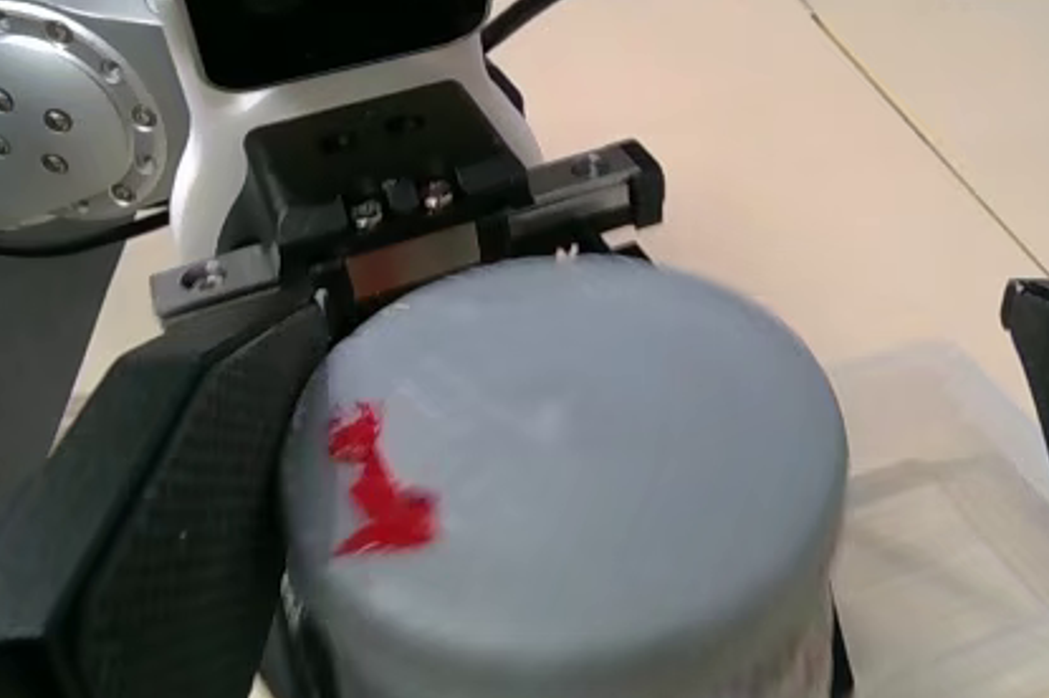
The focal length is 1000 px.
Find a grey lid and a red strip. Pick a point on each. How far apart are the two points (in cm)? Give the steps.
Grey lid: at (625, 443), depth ≈ 7.9 cm
Red strip: at (395, 514), depth ≈ 7.6 cm
Gap across the image ≈ 1.8 cm
Depth gap = 7.9 − 7.6 = 0.3 cm
Straight-line distance = √(gap across the image² + depth gap²) = √(1.8² + 0.3²) = 1.8 cm
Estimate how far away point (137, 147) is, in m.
0.209
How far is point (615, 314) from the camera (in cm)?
9.0
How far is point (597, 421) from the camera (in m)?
0.081
